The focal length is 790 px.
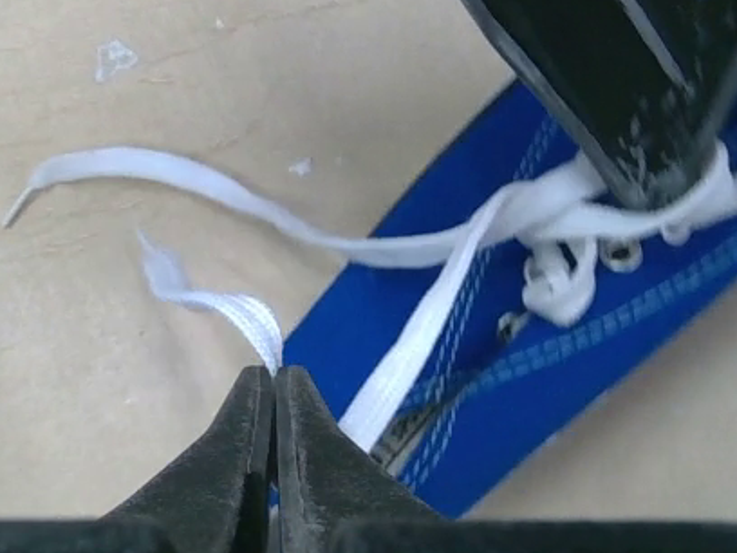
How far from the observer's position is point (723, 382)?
9.38 inches

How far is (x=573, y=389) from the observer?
0.19m

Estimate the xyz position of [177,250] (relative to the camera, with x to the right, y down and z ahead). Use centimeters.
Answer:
(-6.6, -0.9, 26.6)

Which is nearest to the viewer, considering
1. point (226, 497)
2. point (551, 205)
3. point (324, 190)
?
point (226, 497)

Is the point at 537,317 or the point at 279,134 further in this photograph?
the point at 279,134

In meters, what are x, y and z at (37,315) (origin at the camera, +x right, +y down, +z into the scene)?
(-0.118, 0.014, 0.268)

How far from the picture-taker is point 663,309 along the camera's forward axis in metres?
0.20

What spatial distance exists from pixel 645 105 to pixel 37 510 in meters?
0.22

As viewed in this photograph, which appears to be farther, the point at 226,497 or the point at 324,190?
the point at 324,190

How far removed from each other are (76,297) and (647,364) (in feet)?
0.62

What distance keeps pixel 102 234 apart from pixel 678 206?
0.604ft

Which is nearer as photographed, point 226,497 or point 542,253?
point 226,497

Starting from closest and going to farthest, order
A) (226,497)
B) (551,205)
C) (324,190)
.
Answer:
(226,497)
(551,205)
(324,190)

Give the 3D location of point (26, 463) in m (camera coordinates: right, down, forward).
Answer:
(-0.118, 0.065, 0.258)

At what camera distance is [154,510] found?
7.8 cm

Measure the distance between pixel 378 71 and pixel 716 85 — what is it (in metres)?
0.12

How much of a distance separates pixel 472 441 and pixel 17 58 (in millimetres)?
225

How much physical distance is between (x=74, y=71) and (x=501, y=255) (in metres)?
0.18

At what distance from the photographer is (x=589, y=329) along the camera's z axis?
0.635 ft

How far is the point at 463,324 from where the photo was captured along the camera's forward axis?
199mm

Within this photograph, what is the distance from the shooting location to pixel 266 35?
279 millimetres

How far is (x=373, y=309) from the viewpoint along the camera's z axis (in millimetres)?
218

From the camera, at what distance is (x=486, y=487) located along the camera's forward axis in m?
0.20
